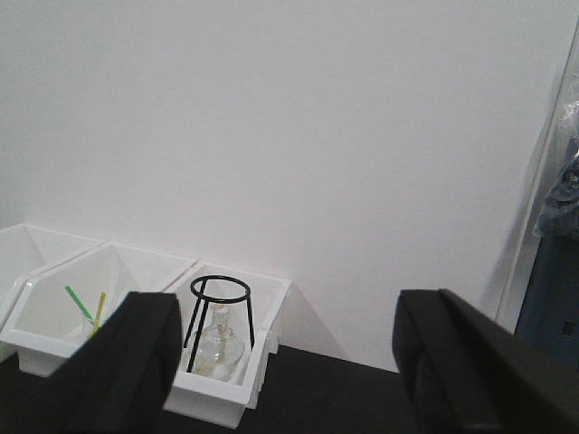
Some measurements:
The point at (240,228) is at a depth of 71.3 cm.
Looking through the camera, the point at (495,68) is about 61.0 cm away.
The z-distance from the camera to the point at (291,124) is 66.9 cm.
Measured point to point, the point at (561,128) and the point at (323,164) are 31.9 cm apart.
The camera is separated from the point at (323,164) by 67.2 cm.
